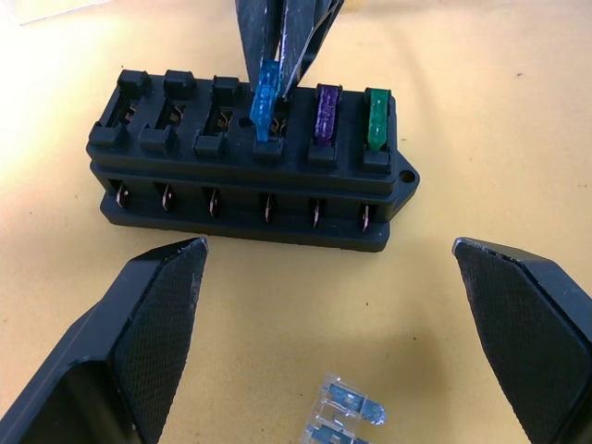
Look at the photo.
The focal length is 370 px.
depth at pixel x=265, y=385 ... 10.3 cm.
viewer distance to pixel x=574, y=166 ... 13.8 cm.
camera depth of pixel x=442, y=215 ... 12.7 cm.
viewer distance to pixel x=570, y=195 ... 13.1 cm.
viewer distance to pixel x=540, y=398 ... 6.8 cm.
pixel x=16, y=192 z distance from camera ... 13.3 cm.
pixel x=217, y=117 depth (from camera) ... 11.7 cm.
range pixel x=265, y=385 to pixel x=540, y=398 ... 6.6 cm.
